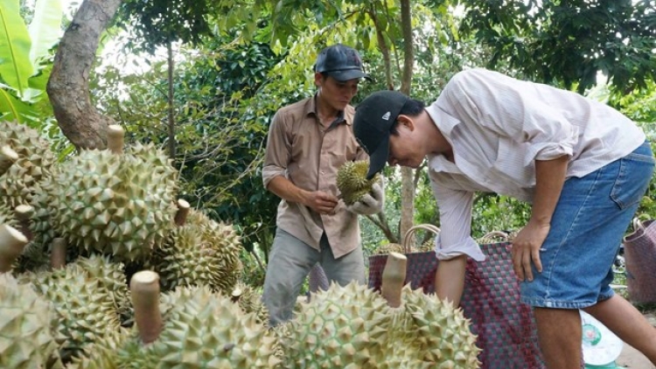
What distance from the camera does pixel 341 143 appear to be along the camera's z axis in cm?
316

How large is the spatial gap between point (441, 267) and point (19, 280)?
1.47 metres

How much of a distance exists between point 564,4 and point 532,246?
2191mm

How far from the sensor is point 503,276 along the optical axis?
2.64 m

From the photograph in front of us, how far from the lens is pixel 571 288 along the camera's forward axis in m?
1.92

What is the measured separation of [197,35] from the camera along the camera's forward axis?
3.80m

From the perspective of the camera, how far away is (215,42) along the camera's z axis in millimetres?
7637

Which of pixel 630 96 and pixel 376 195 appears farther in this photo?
pixel 630 96

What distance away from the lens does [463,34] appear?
455 centimetres

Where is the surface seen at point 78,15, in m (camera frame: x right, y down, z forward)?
(-0.66, -0.45, 1.66)

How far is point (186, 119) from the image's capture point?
5516 millimetres

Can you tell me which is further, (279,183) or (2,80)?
(2,80)

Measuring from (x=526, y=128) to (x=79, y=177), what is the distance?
123 centimetres

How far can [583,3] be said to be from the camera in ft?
11.6

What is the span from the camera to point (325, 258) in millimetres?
3172

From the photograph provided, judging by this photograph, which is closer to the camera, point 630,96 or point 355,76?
point 355,76

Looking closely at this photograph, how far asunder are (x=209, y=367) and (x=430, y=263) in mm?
1930

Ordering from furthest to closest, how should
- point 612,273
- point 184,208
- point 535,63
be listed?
point 535,63, point 612,273, point 184,208

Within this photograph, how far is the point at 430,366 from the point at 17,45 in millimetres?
4879

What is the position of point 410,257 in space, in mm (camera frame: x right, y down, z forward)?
(360, 318, 2730)

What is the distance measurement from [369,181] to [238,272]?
1444mm

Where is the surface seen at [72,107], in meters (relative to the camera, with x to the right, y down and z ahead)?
(-0.63, -0.19, 1.54)

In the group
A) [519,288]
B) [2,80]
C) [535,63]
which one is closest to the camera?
[519,288]
